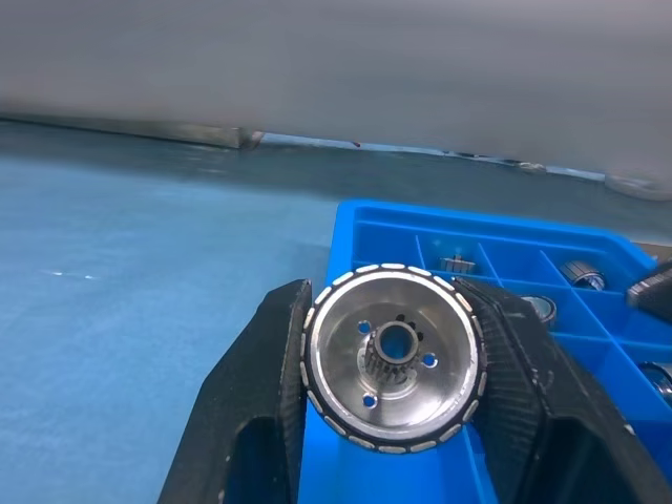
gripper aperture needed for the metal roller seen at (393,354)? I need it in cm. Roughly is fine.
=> Around 4 cm.
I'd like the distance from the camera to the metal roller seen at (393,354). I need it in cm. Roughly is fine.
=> Around 8 cm.
